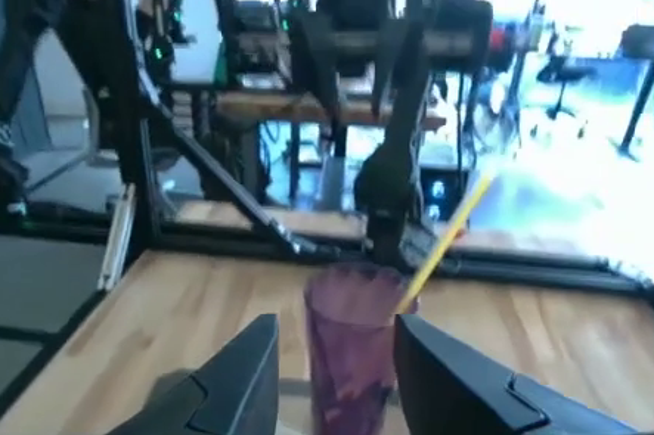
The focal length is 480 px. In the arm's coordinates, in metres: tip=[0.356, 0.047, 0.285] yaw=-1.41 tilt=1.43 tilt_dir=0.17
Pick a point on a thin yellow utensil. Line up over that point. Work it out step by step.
Thin yellow utensil: at (473, 199)
Spot straight below the gripper: below the picture
Error right in the picture: about 0.107 m
Error up in the picture: about 0.231 m
Picture right, in the arm's axes = (cos(yaw), sin(yaw)) = (cos(-1.41), sin(-1.41)) = (0.160, -0.987)
Picture up, in the arm's axes = (-sin(yaw), cos(yaw)) = (0.987, 0.160)
Move = error right * picture right + error up * picture up = 0.107 * (0.160, -0.987) + 0.231 * (0.987, 0.160) = (0.245, -0.069) m
New position = tip + move = (0.356, 0.047) + (0.245, -0.069) = (0.601, -0.022) m
Length of the move = sqrt(0.245^2 + (-0.069)^2) = 0.255 m
Lined up before moving (within 0.02 m)? 0.255 >= 0.02, so no
